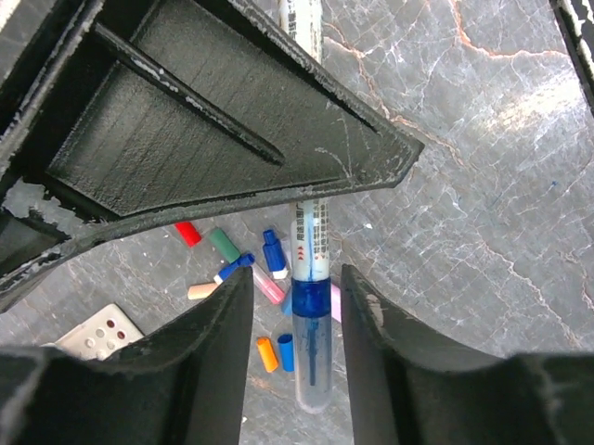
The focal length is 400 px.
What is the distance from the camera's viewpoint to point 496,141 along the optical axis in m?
0.27

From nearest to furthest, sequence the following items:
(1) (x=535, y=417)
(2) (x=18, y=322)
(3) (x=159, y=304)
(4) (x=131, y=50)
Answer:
1. (1) (x=535, y=417)
2. (4) (x=131, y=50)
3. (3) (x=159, y=304)
4. (2) (x=18, y=322)

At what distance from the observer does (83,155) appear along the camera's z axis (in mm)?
93

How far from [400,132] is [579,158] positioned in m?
0.21

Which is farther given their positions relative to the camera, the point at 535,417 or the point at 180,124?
the point at 180,124

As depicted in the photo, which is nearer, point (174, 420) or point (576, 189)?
point (174, 420)

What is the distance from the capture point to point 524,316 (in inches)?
11.99

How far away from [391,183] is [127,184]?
0.07 metres

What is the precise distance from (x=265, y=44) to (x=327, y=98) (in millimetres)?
21

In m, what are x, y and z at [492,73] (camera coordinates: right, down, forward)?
(0.124, -0.095, 0.252)

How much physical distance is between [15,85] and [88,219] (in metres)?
0.03

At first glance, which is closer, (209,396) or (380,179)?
(209,396)

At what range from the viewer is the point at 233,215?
13.16 inches

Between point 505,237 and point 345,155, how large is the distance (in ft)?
0.74

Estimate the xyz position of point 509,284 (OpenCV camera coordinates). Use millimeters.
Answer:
(160, 46, 298)

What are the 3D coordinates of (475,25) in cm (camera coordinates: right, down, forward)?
(11.1, -12.2, 24.5)

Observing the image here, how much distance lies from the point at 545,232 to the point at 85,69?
0.30 m

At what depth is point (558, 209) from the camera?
0.27m

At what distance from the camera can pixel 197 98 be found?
95mm

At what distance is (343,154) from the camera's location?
110 millimetres

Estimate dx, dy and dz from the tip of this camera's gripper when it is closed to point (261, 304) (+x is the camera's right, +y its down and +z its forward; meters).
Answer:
(-0.032, 0.055, 0.212)

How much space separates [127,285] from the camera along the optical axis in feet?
1.28

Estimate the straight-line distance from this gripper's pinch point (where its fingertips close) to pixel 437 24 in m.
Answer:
0.20

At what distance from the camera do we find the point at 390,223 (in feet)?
1.00

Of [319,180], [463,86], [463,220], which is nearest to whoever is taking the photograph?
[319,180]

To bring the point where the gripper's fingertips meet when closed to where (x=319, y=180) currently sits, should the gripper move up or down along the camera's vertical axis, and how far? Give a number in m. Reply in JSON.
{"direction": "up", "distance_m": 0.031}

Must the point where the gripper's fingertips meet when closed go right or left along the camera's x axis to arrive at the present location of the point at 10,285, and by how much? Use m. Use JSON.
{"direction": "left", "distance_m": 0.061}
